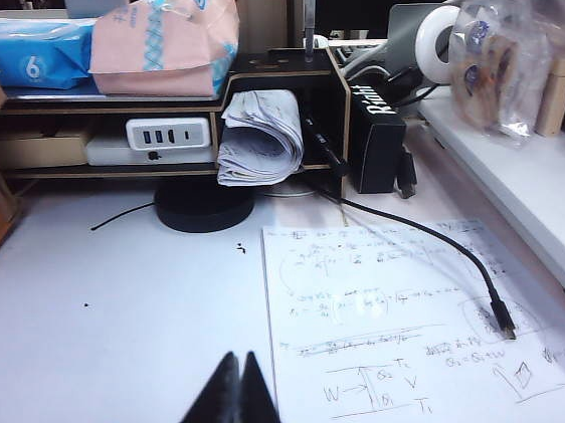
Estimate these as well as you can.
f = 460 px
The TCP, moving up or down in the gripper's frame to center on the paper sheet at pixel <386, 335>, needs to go 17.6 cm down.
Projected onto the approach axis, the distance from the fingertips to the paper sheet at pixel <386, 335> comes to 15.4 cm.
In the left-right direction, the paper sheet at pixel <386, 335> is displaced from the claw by 7.5 cm right.
